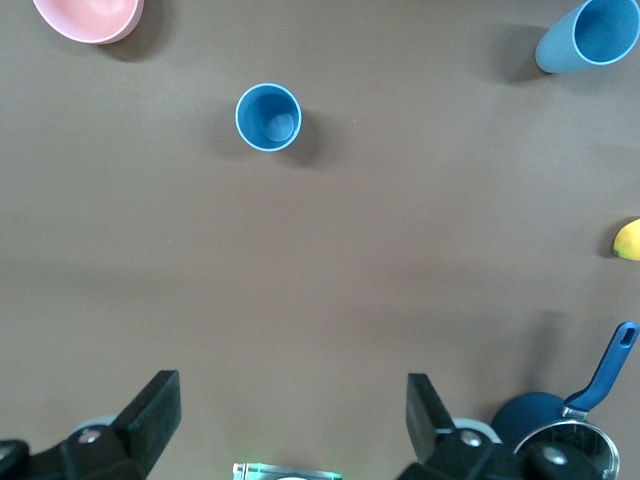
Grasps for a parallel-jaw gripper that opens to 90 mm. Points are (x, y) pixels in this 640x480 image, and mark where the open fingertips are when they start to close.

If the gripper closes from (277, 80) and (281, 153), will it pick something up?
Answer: Yes

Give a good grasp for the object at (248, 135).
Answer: [[252, 150], [289, 87]]

